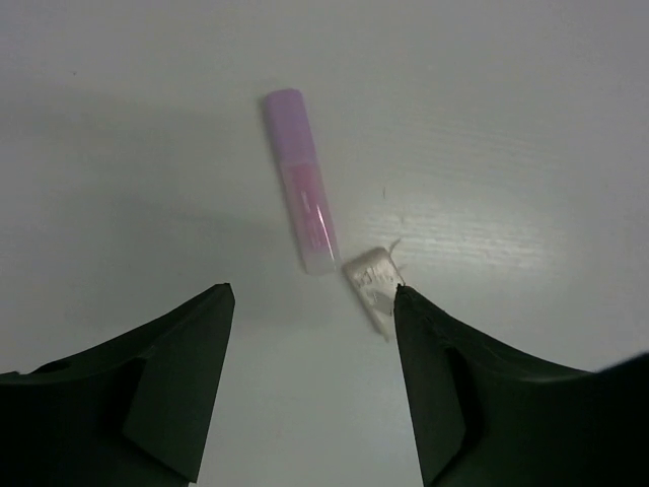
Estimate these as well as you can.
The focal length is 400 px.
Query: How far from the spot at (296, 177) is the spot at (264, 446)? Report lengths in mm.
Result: 190 mm.
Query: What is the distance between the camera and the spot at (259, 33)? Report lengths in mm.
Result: 251 mm.
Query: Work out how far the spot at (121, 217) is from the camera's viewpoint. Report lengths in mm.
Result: 258 mm.
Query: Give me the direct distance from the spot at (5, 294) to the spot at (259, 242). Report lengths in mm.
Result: 171 mm.
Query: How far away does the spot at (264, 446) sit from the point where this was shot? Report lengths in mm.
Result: 280 mm.
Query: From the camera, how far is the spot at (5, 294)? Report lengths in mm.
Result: 260 mm.
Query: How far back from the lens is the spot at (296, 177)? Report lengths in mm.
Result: 260 mm.
